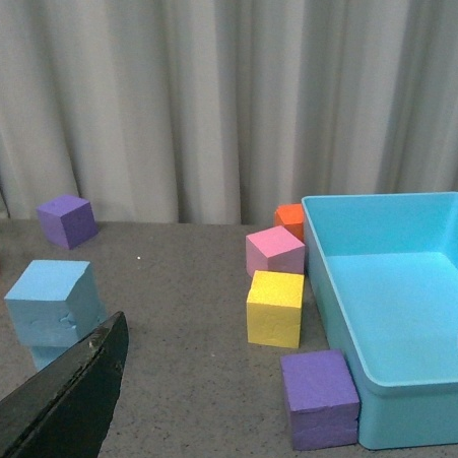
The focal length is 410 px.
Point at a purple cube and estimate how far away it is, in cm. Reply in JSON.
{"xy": [321, 398], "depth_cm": 33.7}
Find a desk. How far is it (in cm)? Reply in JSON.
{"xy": [180, 390], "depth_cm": 41.6}
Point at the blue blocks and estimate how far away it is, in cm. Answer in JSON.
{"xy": [54, 309], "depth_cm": 37.1}
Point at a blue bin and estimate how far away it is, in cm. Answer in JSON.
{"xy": [414, 299], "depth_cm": 53.2}
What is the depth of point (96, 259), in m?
0.624
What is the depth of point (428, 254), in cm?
62.6
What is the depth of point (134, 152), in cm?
65.1
